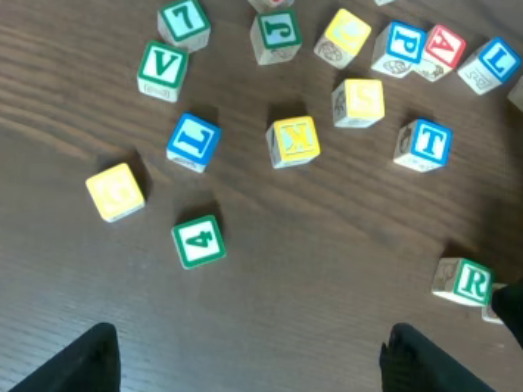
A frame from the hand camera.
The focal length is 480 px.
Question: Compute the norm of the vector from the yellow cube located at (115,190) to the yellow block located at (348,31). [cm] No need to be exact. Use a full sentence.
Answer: A straight line from the yellow cube located at (115,190) to the yellow block located at (348,31) would be 21cm long.

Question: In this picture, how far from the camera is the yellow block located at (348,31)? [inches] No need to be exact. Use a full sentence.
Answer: Along the camera's viewing axis, the yellow block located at (348,31) is 15in out.

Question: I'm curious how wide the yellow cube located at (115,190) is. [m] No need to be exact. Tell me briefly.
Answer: For the yellow cube located at (115,190), the width is 0.03m.

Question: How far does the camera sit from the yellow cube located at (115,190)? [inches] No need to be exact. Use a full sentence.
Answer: Looking through the camera, the yellow cube located at (115,190) is about 13in away.

